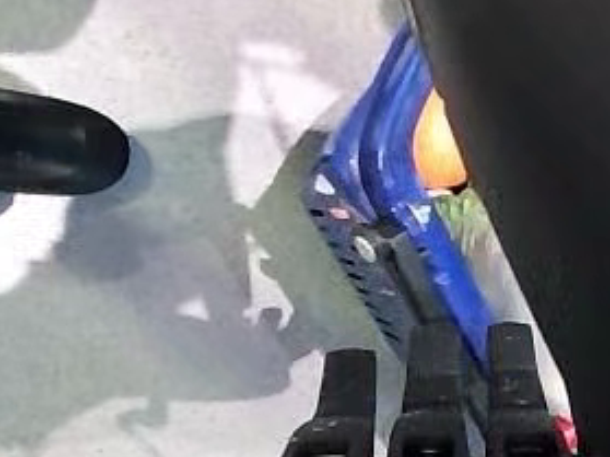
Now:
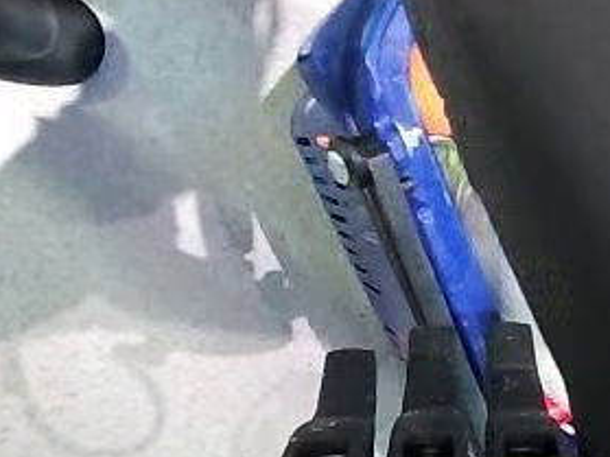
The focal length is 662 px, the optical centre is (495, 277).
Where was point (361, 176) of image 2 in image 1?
[385, 254]
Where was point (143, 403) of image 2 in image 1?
out of view
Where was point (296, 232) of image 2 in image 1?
[317, 295]
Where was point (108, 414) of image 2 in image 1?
out of view
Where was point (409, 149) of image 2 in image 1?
[422, 225]
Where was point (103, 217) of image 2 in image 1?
[142, 304]
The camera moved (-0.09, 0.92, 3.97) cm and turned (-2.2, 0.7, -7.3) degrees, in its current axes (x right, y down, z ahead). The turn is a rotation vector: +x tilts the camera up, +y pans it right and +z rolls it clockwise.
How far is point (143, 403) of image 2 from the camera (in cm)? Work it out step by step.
In image 1: out of view, so can't triangulate
Depth ≈ 50.4 cm
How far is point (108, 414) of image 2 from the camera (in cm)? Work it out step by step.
In image 1: out of view, so can't triangulate
Depth ≈ 49.4 cm
